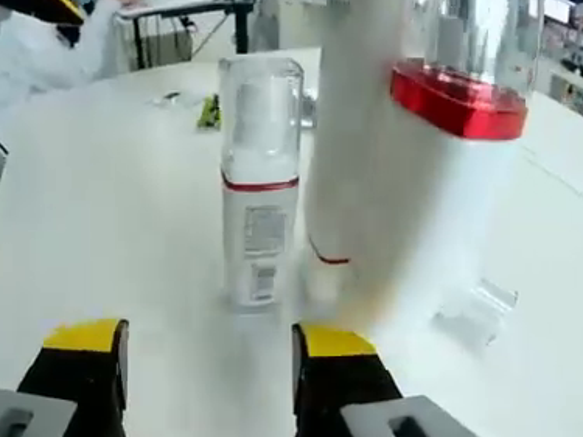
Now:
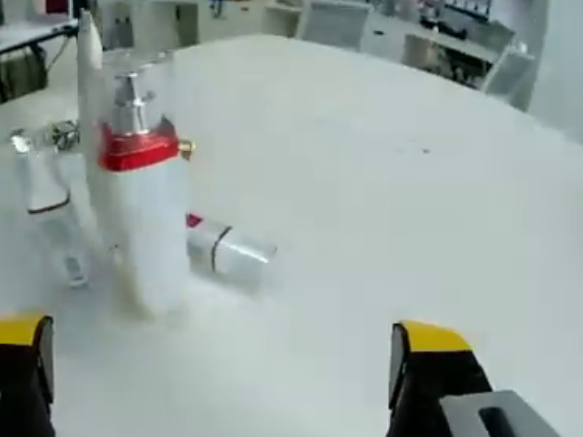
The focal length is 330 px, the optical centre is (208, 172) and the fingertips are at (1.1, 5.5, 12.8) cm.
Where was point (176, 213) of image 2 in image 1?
[478, 228]
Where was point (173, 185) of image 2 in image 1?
[505, 181]
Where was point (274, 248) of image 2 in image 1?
[514, 297]
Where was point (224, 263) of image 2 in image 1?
[455, 306]
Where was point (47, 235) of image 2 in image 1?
[243, 229]
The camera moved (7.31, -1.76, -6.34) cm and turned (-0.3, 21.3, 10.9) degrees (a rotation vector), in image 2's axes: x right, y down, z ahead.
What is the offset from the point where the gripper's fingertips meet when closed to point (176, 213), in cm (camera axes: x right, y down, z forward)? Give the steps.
Match in image 1: (478, 228)
Lens distortion: too large to triangulate
Depth ≈ 17.2 cm
Right of the camera = (x - centre x) * depth / focal length = (176 - 208) * 17.2 / 330 = -1.7 cm
Down from the camera = (y - centre y) * depth / focal length = (213 - 172) * 17.2 / 330 = 2.1 cm
Offset = (right, down, depth) - fingertips = (-1.7, 2.1, 17.2) - (1.1, 5.5, 12.8) = (-2.8, -3.4, 4.4) cm
Would closing now pinch that exact spot? no
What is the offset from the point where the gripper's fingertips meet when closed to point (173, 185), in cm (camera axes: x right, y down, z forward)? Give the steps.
Match in image 1: (505, 181)
Lens distortion: too large to triangulate
Depth ≈ 16.3 cm
Right of the camera = (x - centre x) * depth / focal length = (173 - 208) * 16.3 / 330 = -1.7 cm
Down from the camera = (y - centre y) * depth / focal length = (185 - 172) * 16.3 / 330 = 0.6 cm
Offset = (right, down, depth) - fingertips = (-1.7, 0.6, 16.3) - (1.1, 5.5, 12.8) = (-2.8, -4.9, 3.5) cm
Would closing now pinch that exact spot? no
